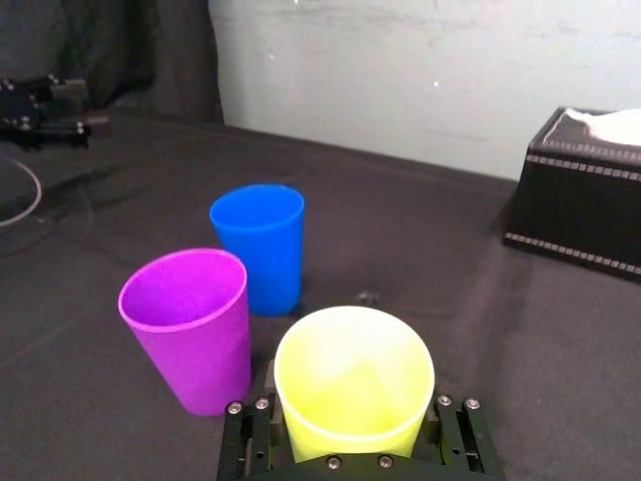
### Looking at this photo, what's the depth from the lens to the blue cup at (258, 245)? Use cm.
24.8 centimeters, roughly.

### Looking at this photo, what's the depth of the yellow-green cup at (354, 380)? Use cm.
17.9 centimeters, roughly.

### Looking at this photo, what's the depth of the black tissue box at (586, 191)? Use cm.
29.8 centimeters, roughly.

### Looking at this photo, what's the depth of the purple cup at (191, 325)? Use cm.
17.6 centimeters, roughly.

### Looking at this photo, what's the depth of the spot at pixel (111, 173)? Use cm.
54.2 centimeters, roughly.

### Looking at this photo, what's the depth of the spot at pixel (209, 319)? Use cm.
18.0 centimeters, roughly.

